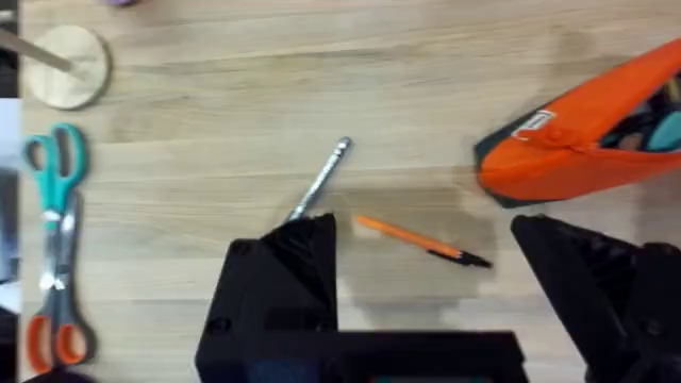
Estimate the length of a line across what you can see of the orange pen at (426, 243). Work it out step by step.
True span ≈ 14.5 cm
Endpoints: (357, 217), (487, 267)
Apparent span = √((487 - 357)² + (267 - 217)²) = 139 px
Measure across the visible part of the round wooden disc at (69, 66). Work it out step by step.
True span ≈ 10.1 cm
Endpoints: (69, 26), (69, 109)
Apparent span = 109 - 26 = 83 px
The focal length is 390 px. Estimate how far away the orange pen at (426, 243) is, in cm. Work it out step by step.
Distance from the camera = focal length × true span / apparent span = 390 × 14.5 / 139 = 40.7 cm
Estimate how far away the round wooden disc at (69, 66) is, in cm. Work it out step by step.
Distance from the camera = focal length × true span / apparent span = 390 × 10.1 / 83 = 47.5 cm
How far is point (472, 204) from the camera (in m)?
0.414
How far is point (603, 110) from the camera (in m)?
0.318
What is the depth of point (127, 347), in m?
0.443
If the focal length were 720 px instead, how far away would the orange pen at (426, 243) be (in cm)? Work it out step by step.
Distance from the camera = focal length × true span / apparent span = 720 × 14.5 / 139 = 75.1 cm
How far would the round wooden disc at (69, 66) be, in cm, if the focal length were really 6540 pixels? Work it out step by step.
Distance from the camera = focal length × true span / apparent span = 6540 × 10.1 / 83 = 795.8 cm
